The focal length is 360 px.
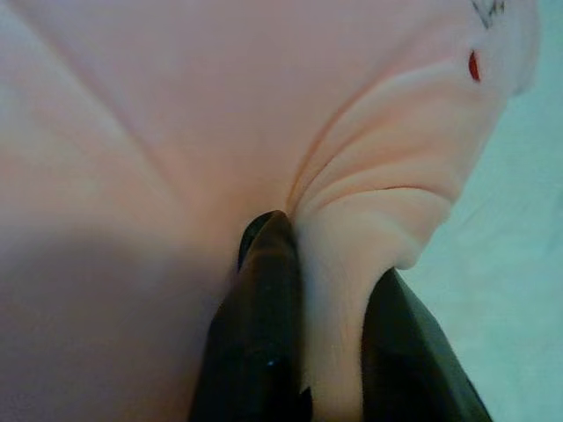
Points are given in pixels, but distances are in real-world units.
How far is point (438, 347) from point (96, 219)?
75mm

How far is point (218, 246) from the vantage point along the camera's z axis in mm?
93

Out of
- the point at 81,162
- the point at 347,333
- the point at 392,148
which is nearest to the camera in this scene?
the point at 347,333

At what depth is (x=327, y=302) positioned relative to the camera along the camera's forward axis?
6.5 cm

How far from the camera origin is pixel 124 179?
0.085 meters

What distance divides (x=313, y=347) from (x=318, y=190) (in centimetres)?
4.3

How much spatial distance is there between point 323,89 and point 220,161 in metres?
0.037

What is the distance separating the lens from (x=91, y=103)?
0.084 m

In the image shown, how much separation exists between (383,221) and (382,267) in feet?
0.064

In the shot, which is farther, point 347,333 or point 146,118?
point 146,118

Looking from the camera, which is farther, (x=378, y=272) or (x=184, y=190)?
(x=184, y=190)

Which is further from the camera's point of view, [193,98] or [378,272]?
[193,98]

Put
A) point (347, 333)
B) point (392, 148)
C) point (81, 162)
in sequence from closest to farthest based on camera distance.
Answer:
point (347, 333) < point (81, 162) < point (392, 148)

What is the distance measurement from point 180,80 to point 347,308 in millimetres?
69

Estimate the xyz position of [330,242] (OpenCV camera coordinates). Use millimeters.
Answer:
(10, 7, 75)

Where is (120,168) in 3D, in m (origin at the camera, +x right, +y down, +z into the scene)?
(-0.039, -0.009, 0.085)

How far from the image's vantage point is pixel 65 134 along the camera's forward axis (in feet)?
0.268

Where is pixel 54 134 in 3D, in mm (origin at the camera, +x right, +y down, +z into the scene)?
(-52, -17, 81)

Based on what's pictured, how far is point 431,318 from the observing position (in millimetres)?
63

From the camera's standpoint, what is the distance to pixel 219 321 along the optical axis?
0.207 ft

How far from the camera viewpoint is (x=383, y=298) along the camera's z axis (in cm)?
6.3

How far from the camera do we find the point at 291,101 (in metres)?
0.102

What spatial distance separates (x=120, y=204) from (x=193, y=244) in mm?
20
